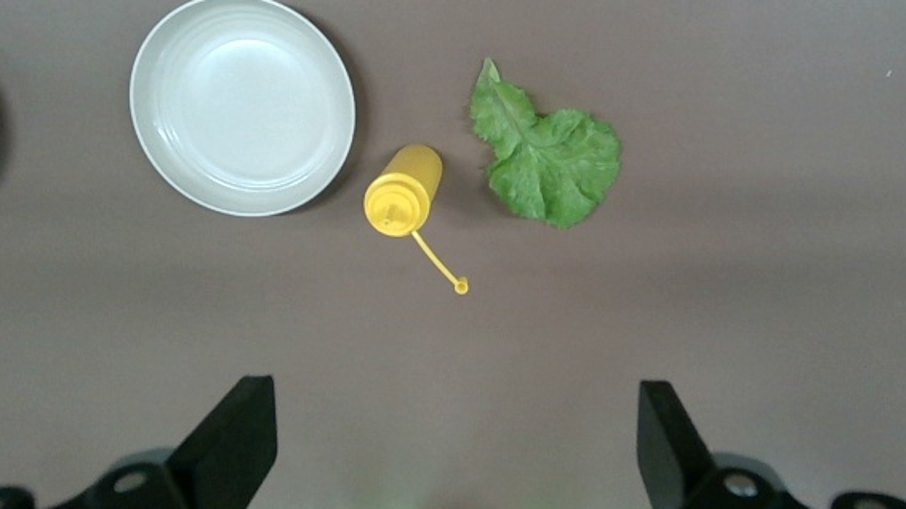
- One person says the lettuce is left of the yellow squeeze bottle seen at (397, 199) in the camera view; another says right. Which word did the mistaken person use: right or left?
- Left.
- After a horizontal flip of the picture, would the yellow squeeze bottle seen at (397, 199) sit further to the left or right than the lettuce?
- Right.
